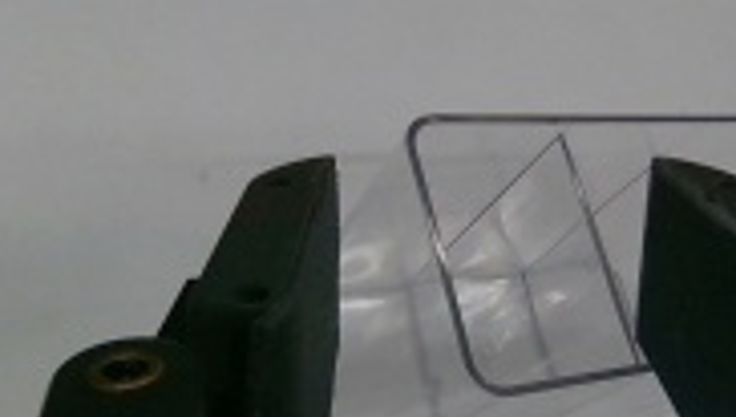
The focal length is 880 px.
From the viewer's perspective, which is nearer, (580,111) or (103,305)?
(103,305)

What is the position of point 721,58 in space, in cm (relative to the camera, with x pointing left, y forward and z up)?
(-16.1, 39.0, 6.8)

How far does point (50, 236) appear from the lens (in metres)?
0.26

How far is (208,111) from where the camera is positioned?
29.0 centimetres

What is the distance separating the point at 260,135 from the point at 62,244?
0.236 ft

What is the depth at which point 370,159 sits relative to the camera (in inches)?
11.93

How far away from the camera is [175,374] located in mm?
73

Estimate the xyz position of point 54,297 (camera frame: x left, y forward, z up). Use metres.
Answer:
(0.085, 0.247, -0.025)

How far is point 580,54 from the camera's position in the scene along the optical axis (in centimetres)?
35.9

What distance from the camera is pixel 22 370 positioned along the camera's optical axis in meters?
0.24

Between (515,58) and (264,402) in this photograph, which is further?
(515,58)

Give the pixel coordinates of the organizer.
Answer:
(547, 285)

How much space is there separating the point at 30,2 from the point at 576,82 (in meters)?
0.20

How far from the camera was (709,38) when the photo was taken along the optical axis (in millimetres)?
393

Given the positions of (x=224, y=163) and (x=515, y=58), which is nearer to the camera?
(x=224, y=163)

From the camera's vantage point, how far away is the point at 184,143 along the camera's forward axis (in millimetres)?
282

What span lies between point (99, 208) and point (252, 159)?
5.1cm

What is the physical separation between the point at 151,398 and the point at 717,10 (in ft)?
1.30
